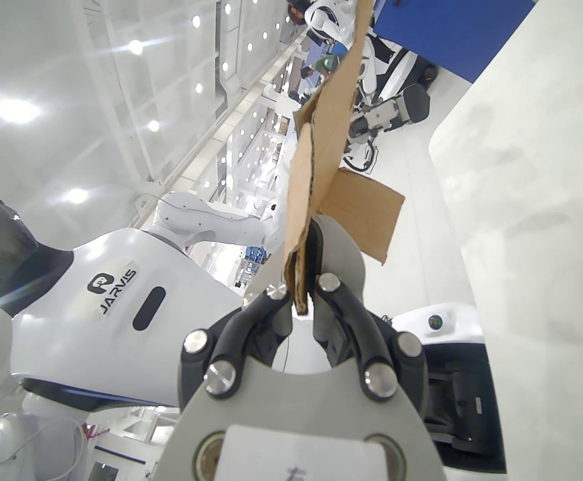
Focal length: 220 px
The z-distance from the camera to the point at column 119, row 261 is 331mm.
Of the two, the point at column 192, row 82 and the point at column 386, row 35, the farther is the point at column 192, row 82.
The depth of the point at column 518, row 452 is 202mm.
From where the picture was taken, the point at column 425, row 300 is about 1305mm away.
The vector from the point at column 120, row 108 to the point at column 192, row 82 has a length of 1859mm.
